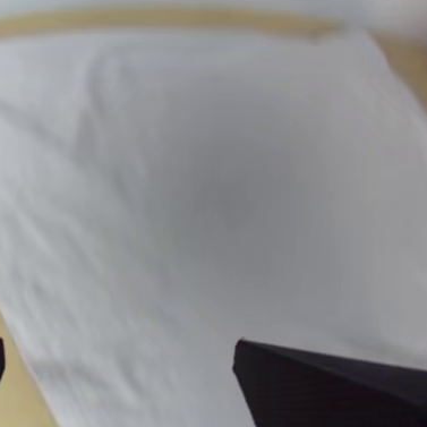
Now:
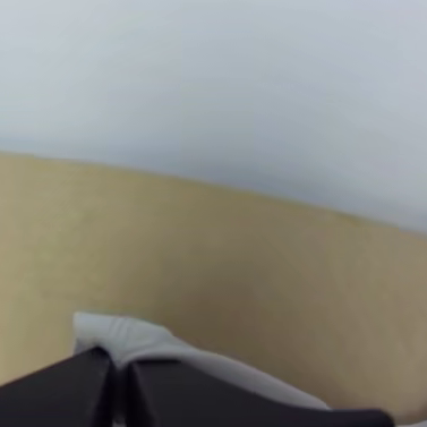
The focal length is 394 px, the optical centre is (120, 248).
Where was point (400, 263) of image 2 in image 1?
[267, 44]
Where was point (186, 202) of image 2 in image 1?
[65, 30]
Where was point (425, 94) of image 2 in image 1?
out of view
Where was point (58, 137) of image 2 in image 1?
out of view
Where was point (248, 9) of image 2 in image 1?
out of view
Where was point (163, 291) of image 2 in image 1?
[50, 81]
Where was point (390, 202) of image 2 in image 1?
[258, 4]
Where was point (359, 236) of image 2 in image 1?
[222, 29]
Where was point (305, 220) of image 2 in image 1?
[167, 24]
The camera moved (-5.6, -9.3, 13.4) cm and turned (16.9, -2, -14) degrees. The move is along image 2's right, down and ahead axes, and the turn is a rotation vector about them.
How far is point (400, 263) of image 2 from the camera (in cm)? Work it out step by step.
Same point in image 1: (267, 44)
Lens distortion: too large to triangulate
Depth by eye ≈ 35.4 cm
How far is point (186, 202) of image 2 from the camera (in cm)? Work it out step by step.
Same point in image 1: (65, 30)
Lens distortion: too large to triangulate
Depth by eye ≈ 32.6 cm
